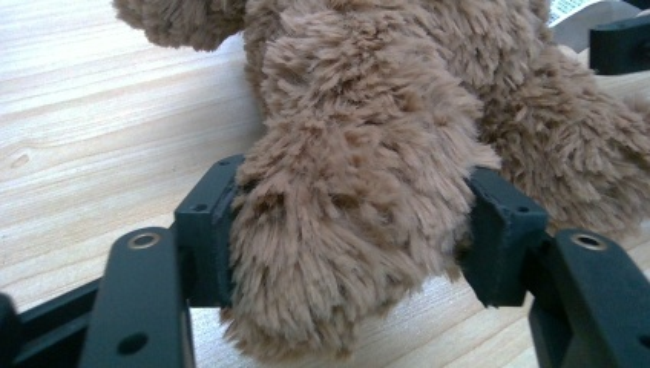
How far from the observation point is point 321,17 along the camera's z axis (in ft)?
0.316

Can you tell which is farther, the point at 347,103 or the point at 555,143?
the point at 555,143

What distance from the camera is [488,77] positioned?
107 millimetres

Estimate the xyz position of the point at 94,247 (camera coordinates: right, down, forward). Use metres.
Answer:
(-0.111, 0.031, 0.159)

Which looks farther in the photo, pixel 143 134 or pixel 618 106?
pixel 143 134

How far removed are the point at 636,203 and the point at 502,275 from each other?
0.085 meters

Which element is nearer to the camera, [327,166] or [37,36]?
[327,166]

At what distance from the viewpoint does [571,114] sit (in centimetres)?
12.1

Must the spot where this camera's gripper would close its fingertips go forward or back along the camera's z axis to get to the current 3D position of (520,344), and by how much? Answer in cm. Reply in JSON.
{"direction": "forward", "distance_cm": 4.0}

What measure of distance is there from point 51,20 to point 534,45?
314 millimetres

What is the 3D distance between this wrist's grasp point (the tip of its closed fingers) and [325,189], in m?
0.030

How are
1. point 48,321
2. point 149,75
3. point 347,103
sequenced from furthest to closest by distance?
point 149,75
point 347,103
point 48,321

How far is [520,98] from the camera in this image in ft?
0.380

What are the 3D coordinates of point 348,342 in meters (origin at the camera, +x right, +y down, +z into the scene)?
(0.005, 0.037, 0.077)

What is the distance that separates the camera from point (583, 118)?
0.120 metres

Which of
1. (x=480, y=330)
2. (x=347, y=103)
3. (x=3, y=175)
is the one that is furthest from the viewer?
(x=3, y=175)

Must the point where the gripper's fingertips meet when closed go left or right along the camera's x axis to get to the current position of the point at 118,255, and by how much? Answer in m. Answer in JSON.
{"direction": "left", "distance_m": 0.047}

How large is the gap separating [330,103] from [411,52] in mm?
28

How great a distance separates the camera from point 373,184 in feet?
0.254

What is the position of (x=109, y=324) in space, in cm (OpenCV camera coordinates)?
(-3.4, 2.2, 5.3)

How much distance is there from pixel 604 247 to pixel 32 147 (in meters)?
0.255

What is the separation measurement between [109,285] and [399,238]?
59mm

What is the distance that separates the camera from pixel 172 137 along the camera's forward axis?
0.196 m

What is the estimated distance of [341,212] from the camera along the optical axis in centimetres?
7.7

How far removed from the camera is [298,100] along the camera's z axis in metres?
0.090

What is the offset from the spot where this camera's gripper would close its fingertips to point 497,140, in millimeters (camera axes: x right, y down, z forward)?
(62, -12, 21)
